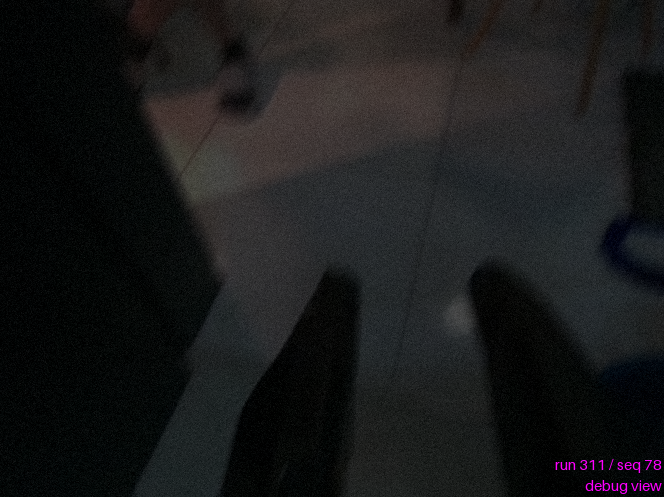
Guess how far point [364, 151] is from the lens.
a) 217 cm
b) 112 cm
b
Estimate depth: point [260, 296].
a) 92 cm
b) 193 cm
a
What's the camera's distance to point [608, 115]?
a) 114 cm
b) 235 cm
a
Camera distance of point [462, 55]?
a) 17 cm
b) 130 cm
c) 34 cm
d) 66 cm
b
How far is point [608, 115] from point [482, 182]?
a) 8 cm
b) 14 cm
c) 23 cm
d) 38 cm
d
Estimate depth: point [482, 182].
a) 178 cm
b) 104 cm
b
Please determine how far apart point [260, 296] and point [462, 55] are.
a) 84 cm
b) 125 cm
a
